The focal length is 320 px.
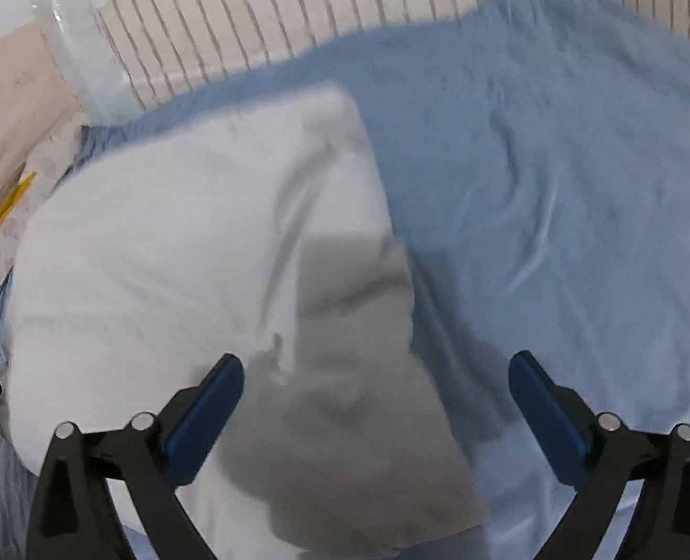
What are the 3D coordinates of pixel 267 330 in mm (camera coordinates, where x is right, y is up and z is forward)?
(-48, -31, 193)

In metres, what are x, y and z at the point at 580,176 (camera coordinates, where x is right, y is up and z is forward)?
(0.250, 0.107, 0.259)

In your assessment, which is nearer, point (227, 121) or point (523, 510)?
point (523, 510)

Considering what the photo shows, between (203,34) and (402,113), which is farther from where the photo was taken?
(203,34)

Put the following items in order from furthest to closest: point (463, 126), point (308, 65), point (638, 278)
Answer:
point (308, 65) > point (463, 126) > point (638, 278)

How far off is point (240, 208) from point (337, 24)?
0.946 meters

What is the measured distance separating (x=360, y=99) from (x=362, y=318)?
1.454ft

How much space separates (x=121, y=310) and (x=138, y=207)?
8.4 cm

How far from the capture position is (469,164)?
0.316 meters

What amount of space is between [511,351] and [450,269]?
86mm

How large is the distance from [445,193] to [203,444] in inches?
11.85

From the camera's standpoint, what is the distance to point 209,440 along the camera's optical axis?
0.259 ft

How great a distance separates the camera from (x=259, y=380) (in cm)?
17.9

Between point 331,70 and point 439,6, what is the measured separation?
49.4cm

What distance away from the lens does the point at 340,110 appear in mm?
224

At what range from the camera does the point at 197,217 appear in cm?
21.4

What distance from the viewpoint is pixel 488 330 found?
0.216 metres

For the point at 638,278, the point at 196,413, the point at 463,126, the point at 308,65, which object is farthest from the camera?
the point at 308,65

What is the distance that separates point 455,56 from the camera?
50.0 centimetres

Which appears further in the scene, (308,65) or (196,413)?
(308,65)

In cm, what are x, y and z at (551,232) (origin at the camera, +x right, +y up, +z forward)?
(18.4, 4.1, 24.0)

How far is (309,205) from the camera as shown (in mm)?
208

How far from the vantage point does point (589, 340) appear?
0.181 meters
